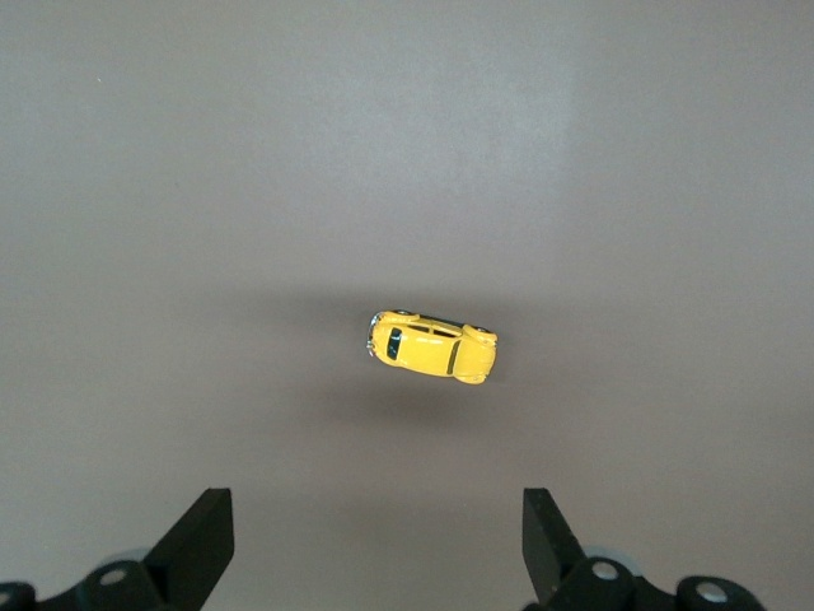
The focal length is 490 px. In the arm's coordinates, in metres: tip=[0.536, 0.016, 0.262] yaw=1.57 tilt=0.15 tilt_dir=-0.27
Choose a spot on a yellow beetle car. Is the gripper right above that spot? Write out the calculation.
Yellow beetle car: pixel (431, 346)
Going straight down, the gripper lands at: (411, 311)
Offset right in the image ≈ 0.017 m
Offset up in the image ≈ -0.023 m
Image right, in the arm's axes = (cos(yaw), sin(yaw)) = (cos(1.57), sin(1.57)) = (0.001, 1.000)
Image up, in the arm's axes = (-sin(yaw), cos(yaw)) = (-1.000, 0.001)
Move = offset right × image right + offset up × image up = 0.017 × (0.001, 1.000) + (-0.023) × (-1.000, 0.001) = (0.023, 0.017) m
Target = tip + move = (0.536, 0.016) + (0.023, 0.017) = (0.559, 0.033) m
Length of the move = √(0.023² + 0.017²) = 0.029 m
Lined up (within 0.02 m)? 0.029 ≥ 0.02, so no
